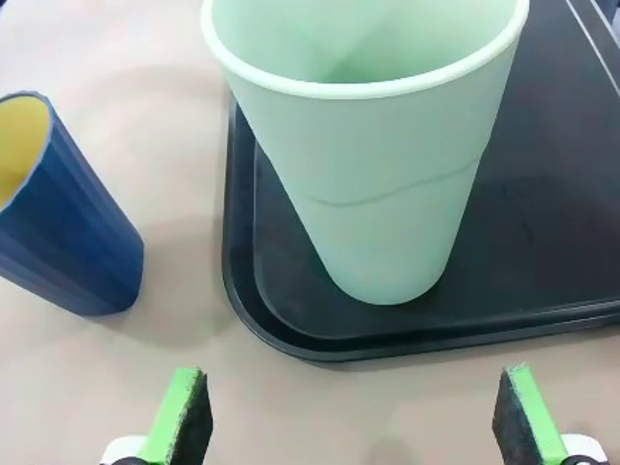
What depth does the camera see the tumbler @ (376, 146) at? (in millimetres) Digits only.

125

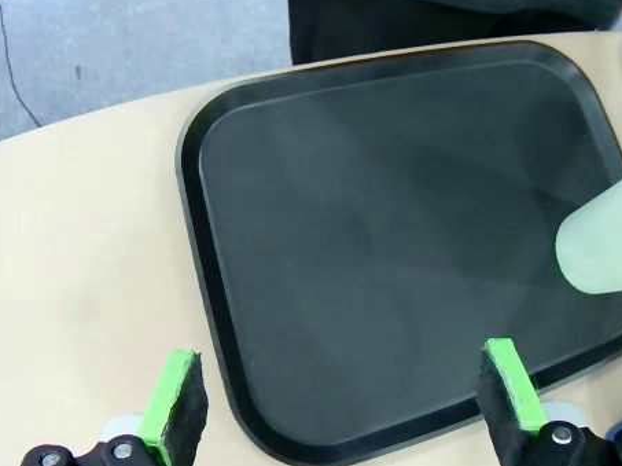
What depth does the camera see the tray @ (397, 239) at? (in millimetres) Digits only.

336

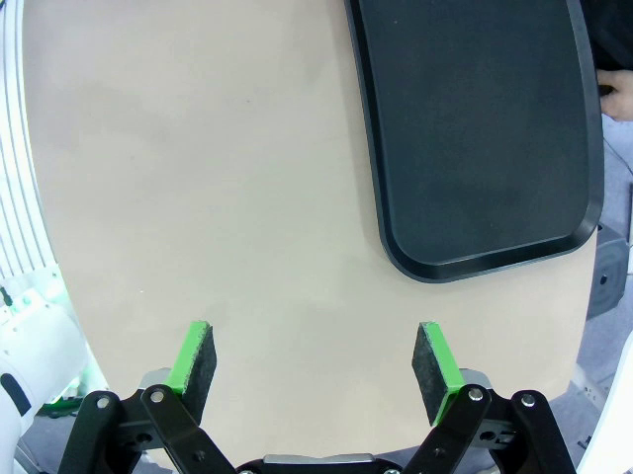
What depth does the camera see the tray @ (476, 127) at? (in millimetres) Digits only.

290

